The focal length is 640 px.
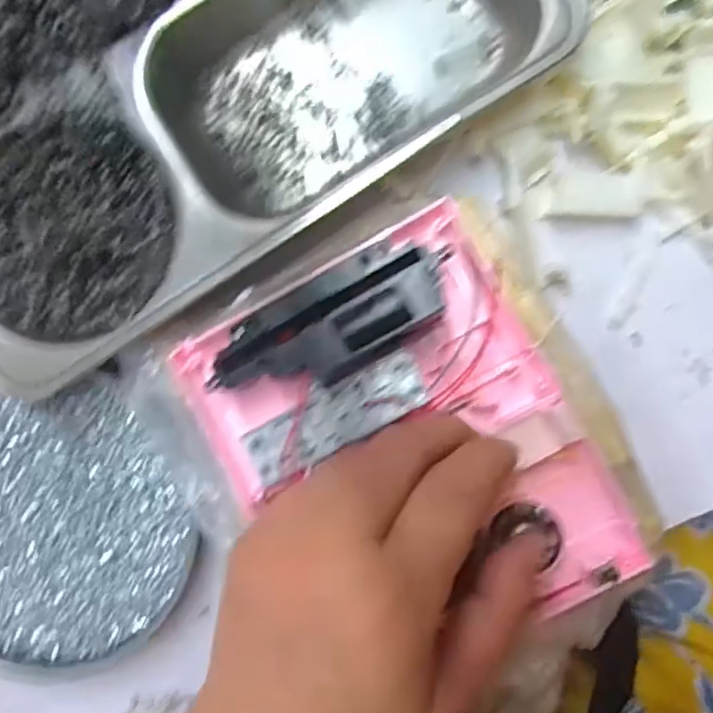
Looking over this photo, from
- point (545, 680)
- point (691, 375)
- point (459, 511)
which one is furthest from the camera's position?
point (691, 375)

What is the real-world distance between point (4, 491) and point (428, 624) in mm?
217

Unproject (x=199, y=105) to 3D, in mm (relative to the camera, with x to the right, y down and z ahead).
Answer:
(-71, -114, 292)

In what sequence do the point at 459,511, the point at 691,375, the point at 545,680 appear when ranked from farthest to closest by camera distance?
the point at 691,375
the point at 545,680
the point at 459,511

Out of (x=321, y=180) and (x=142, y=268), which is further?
(x=321, y=180)

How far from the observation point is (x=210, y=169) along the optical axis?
0.948 feet

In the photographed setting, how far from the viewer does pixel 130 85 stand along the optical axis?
0.27 m

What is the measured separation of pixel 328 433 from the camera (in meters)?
0.26

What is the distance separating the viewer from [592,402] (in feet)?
0.82

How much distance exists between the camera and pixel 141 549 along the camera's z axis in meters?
0.29

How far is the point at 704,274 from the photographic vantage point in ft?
0.94

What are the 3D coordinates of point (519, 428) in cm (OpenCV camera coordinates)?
(6.4, 2.8, 25.3)

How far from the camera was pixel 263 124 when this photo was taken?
295 millimetres

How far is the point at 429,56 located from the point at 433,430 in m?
0.18

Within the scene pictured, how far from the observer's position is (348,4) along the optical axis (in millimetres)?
294

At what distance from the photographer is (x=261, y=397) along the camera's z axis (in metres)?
0.28

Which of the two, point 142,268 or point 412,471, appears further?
point 142,268

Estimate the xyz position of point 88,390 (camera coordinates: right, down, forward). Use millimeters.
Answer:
(-119, 15, 287)

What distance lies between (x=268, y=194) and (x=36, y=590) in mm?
205

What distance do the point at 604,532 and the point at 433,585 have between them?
113mm

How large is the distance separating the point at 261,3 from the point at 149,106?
0.243 feet

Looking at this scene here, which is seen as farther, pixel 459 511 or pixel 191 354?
pixel 191 354

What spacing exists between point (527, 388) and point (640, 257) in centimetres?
8.4
